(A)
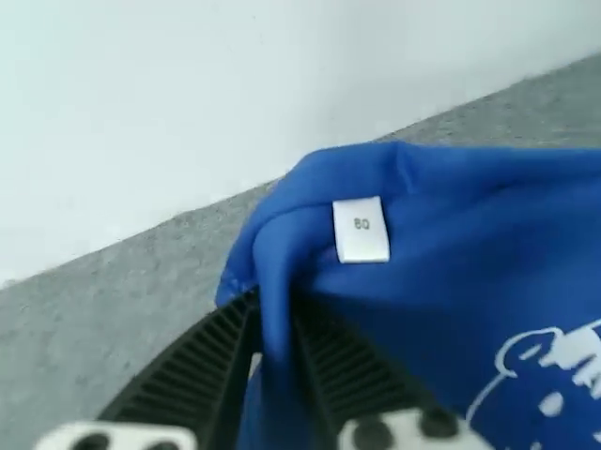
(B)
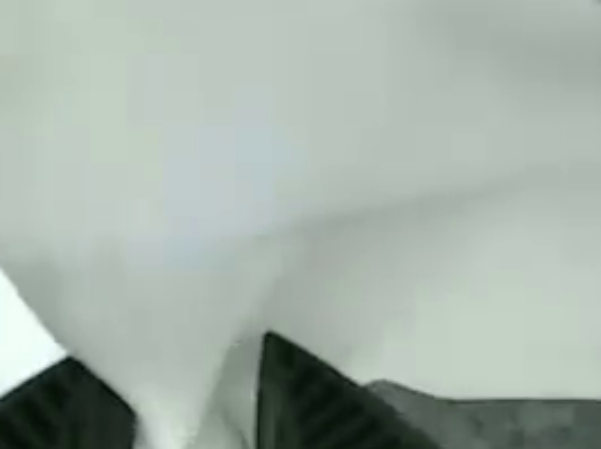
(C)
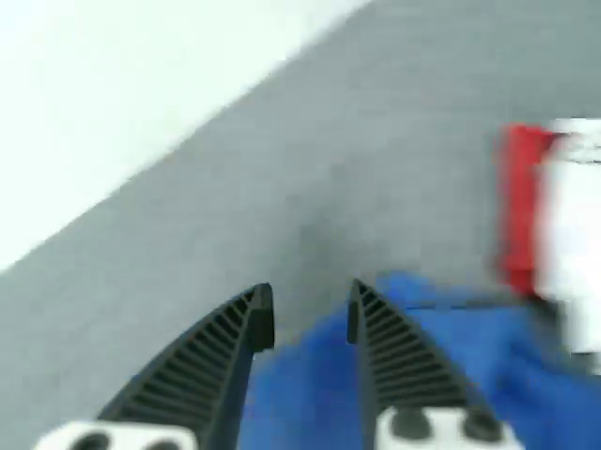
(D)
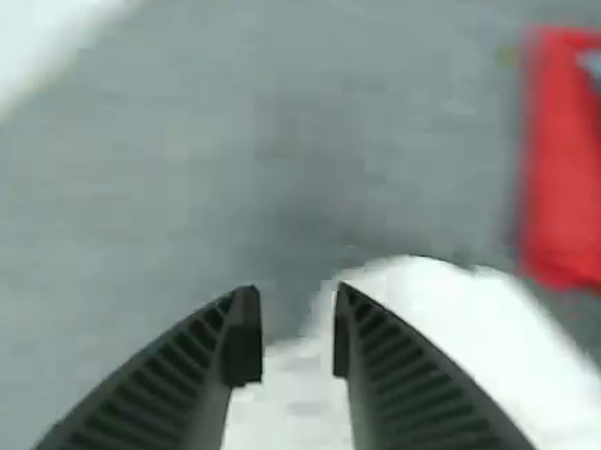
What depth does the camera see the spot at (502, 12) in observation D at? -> Approximately 13.5 inches.
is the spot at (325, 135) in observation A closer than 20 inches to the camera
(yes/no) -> Yes
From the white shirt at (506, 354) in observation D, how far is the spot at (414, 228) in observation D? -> Roughly 3.2 inches.
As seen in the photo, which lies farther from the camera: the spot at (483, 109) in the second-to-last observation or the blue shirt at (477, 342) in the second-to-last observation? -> The spot at (483, 109) in the second-to-last observation is the farther one.
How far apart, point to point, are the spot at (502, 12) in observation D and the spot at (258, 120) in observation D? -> Looks like 5.8 inches.
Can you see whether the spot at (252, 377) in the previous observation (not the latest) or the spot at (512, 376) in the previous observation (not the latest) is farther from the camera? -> The farther one is the spot at (252, 377) in the previous observation (not the latest).
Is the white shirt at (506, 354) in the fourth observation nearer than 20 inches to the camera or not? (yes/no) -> Yes
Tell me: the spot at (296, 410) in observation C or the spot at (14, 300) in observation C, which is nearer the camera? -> The spot at (296, 410) in observation C, I think.
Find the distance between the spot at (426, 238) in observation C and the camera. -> Depth: 11.8 inches.
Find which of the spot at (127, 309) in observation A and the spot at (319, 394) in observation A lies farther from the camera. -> The spot at (127, 309) in observation A, it's more distant.
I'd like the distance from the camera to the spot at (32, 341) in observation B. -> Close to 5.5 inches.
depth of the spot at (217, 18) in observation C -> I'd say 14.0 inches.
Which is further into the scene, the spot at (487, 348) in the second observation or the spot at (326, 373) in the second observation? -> The spot at (487, 348) in the second observation is deeper.
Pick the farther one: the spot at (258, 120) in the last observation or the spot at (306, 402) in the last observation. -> the spot at (258, 120) in the last observation
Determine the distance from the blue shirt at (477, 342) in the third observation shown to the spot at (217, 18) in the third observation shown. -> 12.4 inches
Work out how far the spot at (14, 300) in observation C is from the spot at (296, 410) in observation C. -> The distance is about 9.1 inches.
